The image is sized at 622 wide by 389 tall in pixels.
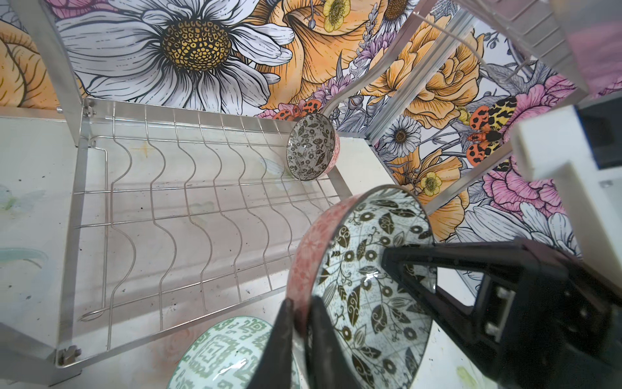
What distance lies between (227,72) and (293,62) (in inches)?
5.24

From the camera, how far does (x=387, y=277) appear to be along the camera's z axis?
0.170 m

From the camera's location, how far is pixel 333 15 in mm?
409

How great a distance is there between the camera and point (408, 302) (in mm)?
158

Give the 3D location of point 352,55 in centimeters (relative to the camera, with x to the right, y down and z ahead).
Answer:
(11.3, -28.1, 49.7)

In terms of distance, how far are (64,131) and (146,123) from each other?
108mm

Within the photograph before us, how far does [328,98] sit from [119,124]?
440 mm

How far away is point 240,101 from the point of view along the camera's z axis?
0.470 meters

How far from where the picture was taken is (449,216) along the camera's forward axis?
606 mm

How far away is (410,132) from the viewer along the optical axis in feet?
2.210

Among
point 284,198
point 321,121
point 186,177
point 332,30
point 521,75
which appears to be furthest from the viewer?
point 521,75

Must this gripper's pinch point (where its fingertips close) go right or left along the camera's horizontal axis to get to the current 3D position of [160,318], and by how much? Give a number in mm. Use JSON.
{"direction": "left", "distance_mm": 153}

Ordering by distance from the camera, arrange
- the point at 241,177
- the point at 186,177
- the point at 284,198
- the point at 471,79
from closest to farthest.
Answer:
the point at 186,177
the point at 241,177
the point at 284,198
the point at 471,79

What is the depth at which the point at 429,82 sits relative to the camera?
62.1cm

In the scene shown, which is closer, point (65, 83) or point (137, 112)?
point (65, 83)

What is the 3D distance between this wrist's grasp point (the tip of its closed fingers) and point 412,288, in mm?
100

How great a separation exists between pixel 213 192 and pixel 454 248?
0.297 metres

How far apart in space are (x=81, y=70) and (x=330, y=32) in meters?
0.416

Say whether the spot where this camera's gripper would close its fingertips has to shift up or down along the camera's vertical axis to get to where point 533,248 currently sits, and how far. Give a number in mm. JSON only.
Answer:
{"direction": "up", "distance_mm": 18}

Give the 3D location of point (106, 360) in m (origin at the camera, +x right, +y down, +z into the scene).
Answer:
(-0.185, 0.153, 0.205)

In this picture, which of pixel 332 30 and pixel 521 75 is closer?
pixel 332 30

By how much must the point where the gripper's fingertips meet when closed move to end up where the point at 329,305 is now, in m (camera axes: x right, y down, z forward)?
(0.019, 0.025, 0.056)

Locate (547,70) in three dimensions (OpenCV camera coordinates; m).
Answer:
(0.495, -0.221, 0.441)

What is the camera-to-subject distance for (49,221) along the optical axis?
9.68 inches

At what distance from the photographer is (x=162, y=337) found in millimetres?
231

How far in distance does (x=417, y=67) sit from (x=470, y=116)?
18.9 cm

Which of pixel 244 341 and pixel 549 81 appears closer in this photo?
pixel 244 341
